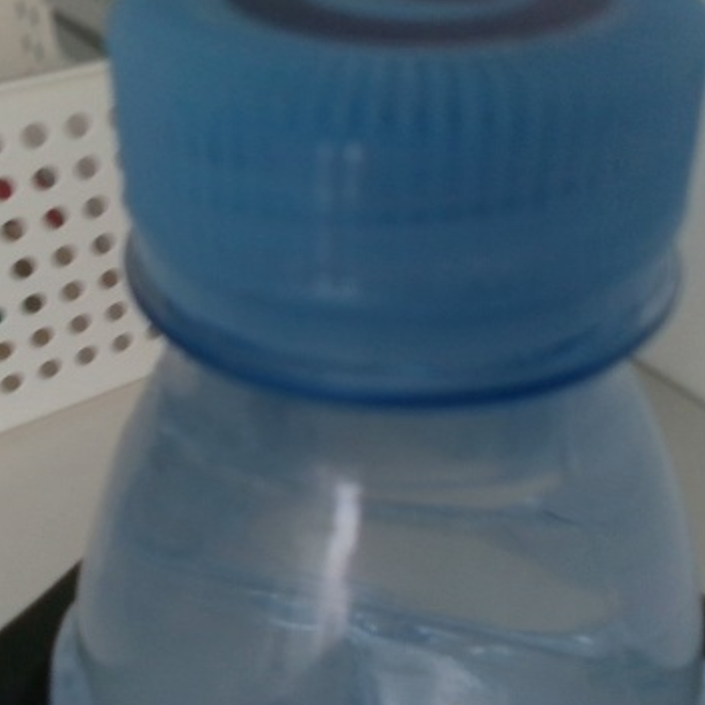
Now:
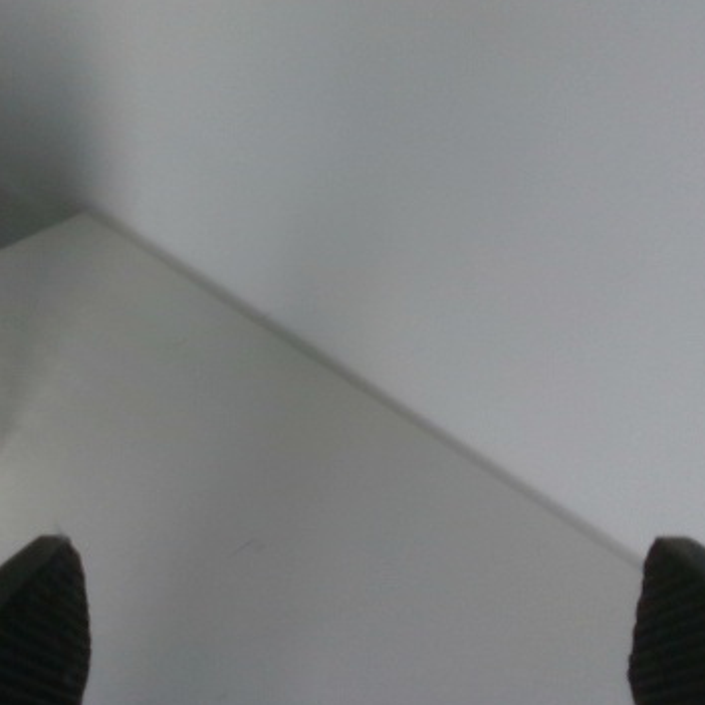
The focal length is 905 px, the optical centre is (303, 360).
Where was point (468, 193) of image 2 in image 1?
out of view
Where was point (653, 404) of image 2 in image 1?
out of view
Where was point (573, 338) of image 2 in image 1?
out of view
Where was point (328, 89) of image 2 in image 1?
out of view
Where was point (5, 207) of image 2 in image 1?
hidden
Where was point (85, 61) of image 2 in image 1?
out of view
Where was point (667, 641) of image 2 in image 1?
on the gripper
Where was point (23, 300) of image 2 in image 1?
hidden
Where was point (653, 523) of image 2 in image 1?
out of view
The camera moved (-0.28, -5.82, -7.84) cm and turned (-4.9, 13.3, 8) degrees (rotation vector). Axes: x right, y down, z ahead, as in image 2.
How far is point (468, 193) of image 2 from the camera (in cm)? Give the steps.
Same point in image 1: out of view, so can't triangulate
Depth by eye ≈ 38.5 cm
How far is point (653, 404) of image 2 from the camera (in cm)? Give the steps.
Same point in image 1: out of view, so can't triangulate
Depth by eye ≈ 37.3 cm
